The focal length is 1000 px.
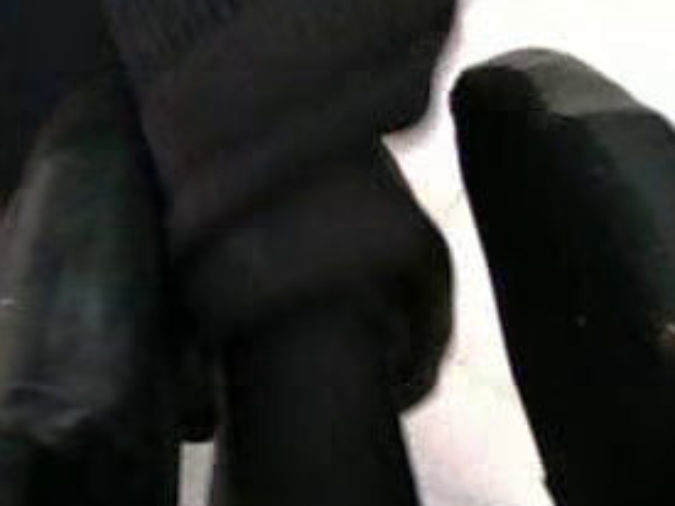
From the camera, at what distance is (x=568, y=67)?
0.084m

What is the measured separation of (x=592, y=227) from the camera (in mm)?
71

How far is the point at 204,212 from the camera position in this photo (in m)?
0.074

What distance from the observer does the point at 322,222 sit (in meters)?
0.073

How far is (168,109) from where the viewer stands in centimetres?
7.4

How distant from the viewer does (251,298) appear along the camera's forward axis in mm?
74

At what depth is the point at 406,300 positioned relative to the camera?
7.7cm

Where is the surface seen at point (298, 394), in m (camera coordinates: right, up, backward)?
(-0.003, -0.010, -0.072)

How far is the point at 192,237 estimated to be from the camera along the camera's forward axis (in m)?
0.074

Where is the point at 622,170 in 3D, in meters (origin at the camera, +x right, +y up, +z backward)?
(0.020, 0.006, -0.071)

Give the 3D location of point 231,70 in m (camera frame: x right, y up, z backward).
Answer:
(-0.008, 0.014, -0.072)

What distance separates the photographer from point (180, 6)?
72mm
